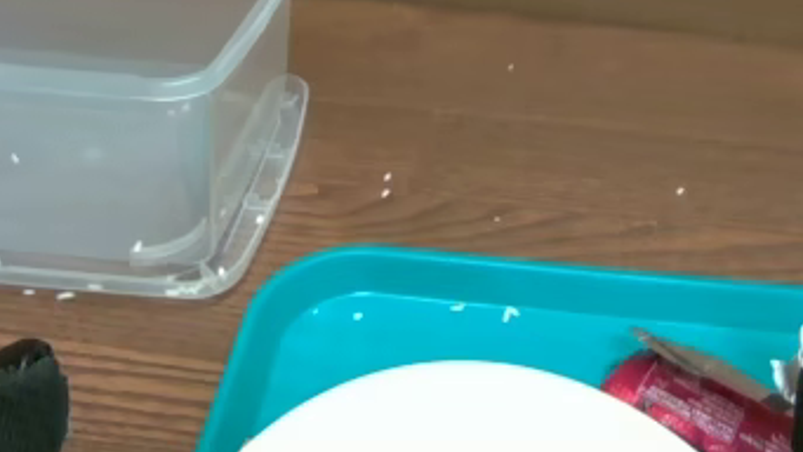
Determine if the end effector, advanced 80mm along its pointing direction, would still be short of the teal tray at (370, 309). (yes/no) Yes
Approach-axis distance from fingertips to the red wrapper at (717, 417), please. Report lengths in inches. 5.1in
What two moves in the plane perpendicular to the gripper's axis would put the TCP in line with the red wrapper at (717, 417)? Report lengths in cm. Right by 10.4cm, down by 14.9cm
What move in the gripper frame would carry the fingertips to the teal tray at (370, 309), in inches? Left by 1.0in, down by 5.8in, forward by 7.4in
